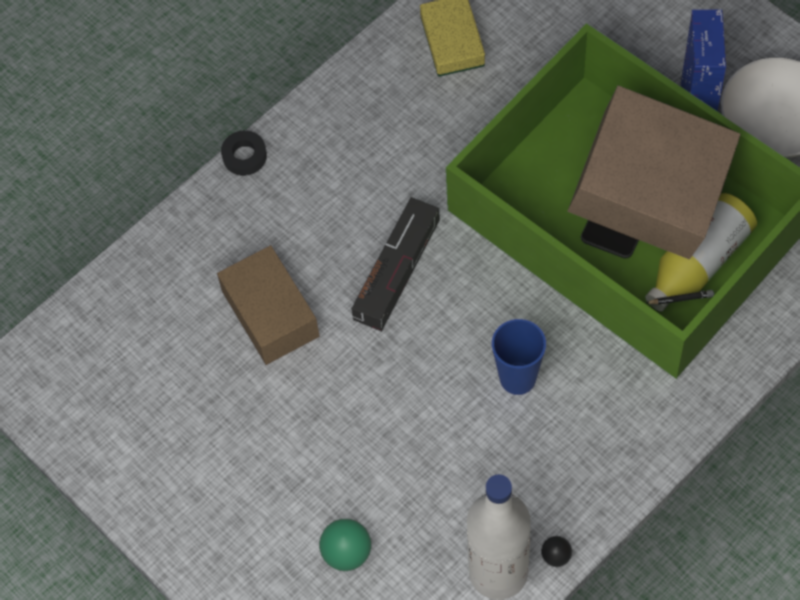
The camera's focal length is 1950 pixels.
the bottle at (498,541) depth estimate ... 228 centimeters
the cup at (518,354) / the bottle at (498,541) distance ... 37 centimeters
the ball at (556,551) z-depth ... 245 centimeters
